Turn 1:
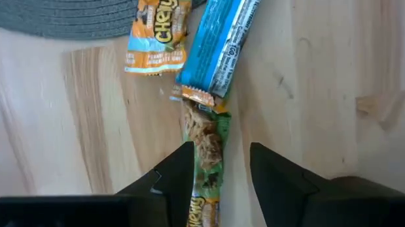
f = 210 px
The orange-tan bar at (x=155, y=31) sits 13.5 cm from the camera.
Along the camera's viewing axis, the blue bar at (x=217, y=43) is 14.5 cm out.
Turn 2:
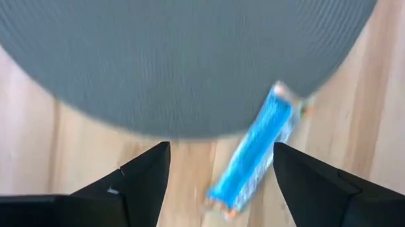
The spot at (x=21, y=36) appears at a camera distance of 17.3 cm.
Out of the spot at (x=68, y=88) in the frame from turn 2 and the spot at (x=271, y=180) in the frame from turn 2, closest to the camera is the spot at (x=68, y=88) in the frame from turn 2.
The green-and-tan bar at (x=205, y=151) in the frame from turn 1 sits 15.7 cm from the camera.
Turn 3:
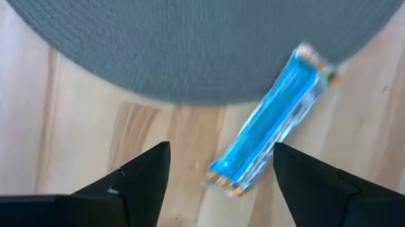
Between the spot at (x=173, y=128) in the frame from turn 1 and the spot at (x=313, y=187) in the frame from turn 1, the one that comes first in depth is the spot at (x=313, y=187) in the frame from turn 1.
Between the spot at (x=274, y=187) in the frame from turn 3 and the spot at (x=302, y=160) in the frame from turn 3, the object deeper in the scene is the spot at (x=274, y=187) in the frame from turn 3.
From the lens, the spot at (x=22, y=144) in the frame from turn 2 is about 18.1 cm away.
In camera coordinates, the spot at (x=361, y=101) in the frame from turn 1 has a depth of 16.6 cm.
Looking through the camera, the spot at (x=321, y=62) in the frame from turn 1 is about 16.0 cm away.
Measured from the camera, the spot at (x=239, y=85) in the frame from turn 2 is 19.8 cm away.
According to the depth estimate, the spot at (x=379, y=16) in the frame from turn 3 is 17.1 cm from the camera.
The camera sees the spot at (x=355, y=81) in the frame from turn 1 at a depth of 16.3 cm.
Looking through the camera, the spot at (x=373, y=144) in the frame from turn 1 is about 17.2 cm away.
